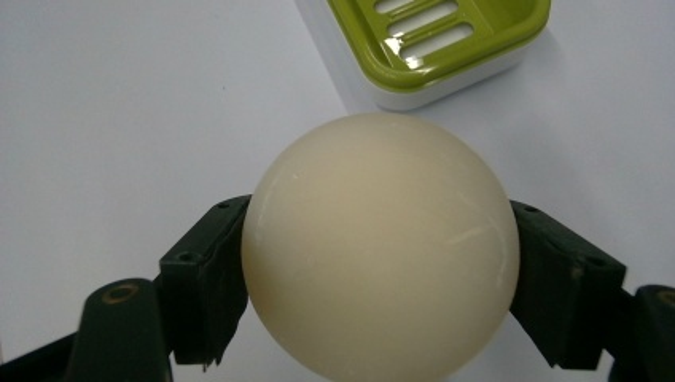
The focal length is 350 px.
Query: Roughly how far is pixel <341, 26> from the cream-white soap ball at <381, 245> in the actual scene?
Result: The cream-white soap ball at <381, 245> lies at a distance from pixel <341, 26> of about 0.133 m.
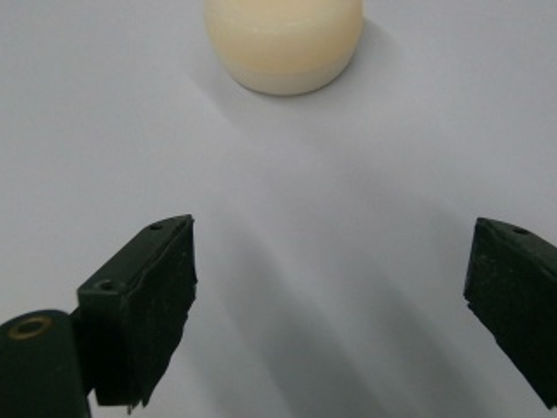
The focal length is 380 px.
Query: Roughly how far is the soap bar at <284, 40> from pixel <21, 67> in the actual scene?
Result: Pixel <21, 67> lies at a distance from the soap bar at <284, 40> of about 0.139 m.
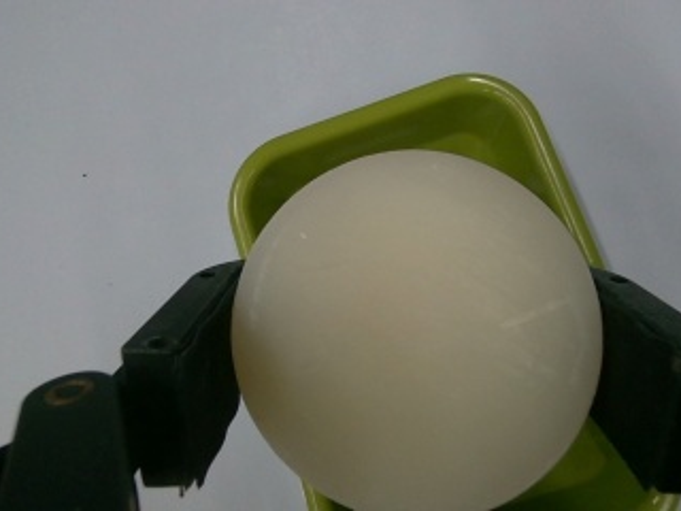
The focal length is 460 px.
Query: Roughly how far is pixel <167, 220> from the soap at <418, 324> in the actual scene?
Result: The soap at <418, 324> lies at a distance from pixel <167, 220> of about 0.133 m.
